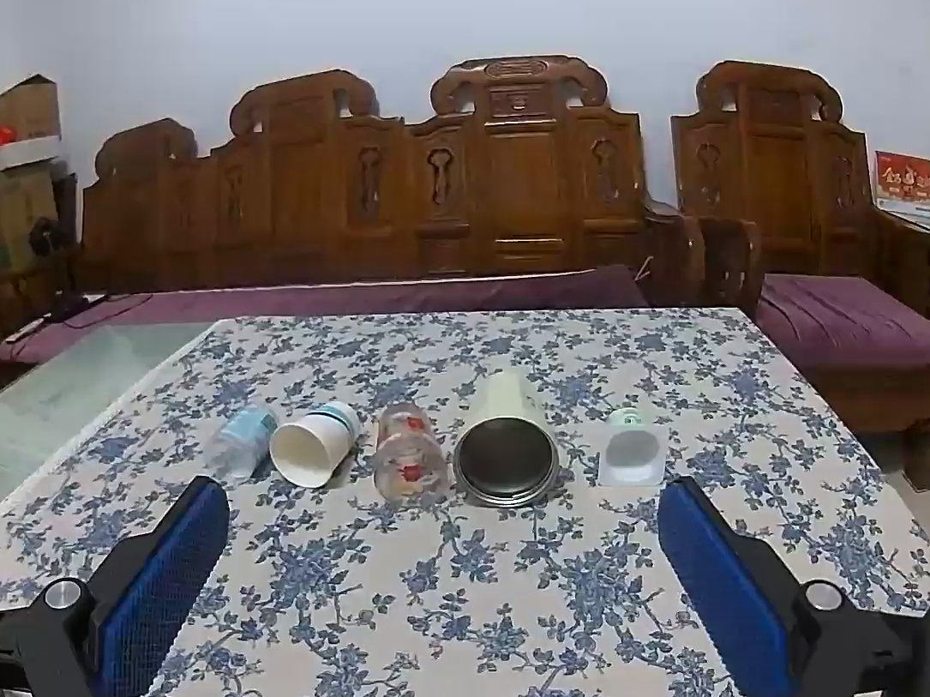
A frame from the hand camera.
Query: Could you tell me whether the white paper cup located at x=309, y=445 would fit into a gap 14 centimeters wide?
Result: yes
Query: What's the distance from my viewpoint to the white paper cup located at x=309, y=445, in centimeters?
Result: 48.8
